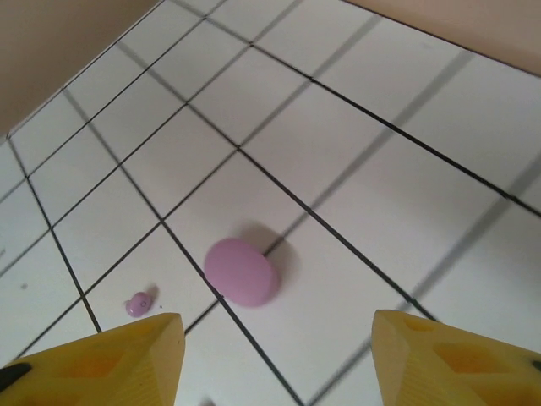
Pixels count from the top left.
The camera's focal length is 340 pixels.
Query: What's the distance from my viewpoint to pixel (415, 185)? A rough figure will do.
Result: Roughly 25 centimeters from the viewpoint.
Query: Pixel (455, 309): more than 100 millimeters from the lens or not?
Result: yes
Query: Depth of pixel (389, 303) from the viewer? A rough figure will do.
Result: Roughly 23 centimeters.
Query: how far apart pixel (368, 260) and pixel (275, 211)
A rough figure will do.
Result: The distance is about 9 centimeters.
